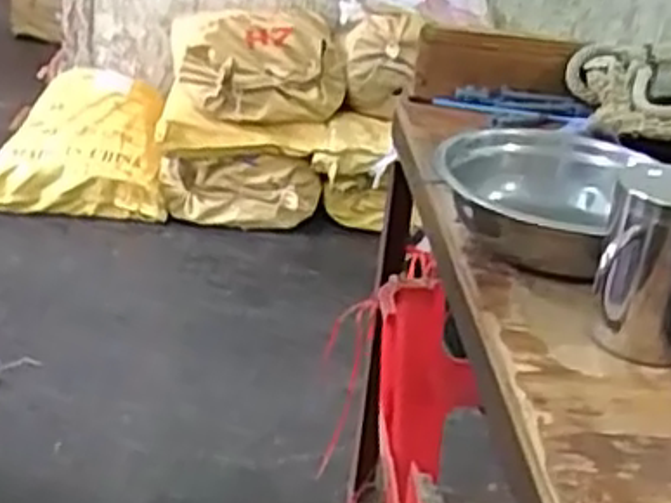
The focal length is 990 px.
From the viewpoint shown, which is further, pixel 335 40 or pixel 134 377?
pixel 335 40

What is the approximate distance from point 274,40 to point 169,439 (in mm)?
948

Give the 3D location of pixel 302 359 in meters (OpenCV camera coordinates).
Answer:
(-0.062, 0.207, 1.904)

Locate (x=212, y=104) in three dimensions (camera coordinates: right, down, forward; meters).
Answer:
(-0.286, -0.342, 2.307)

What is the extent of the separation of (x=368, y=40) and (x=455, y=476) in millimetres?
1346

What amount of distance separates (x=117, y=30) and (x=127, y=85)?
0.152 m

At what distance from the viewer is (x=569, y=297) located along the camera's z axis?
0.741 m

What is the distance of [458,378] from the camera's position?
1.193m

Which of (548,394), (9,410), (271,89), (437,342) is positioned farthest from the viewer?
(271,89)

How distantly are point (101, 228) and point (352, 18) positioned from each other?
31.10 inches

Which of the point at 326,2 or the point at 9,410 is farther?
the point at 326,2

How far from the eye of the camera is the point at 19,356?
6.065ft

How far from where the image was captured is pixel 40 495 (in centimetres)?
156.2

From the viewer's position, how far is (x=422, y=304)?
116.5 cm

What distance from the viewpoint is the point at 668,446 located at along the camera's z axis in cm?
57.4

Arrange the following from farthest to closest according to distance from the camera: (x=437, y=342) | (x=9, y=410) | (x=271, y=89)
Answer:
(x=271, y=89) → (x=9, y=410) → (x=437, y=342)

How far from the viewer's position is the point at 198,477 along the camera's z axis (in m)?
1.584

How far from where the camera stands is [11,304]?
6.468ft

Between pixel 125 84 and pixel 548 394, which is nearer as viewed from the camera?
pixel 548 394

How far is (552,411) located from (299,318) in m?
1.449

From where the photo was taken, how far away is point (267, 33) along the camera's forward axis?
7.214 feet

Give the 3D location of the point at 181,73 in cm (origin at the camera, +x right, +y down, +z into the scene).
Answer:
(-36.5, -42.2, 234.8)

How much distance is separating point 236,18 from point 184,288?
0.631 metres
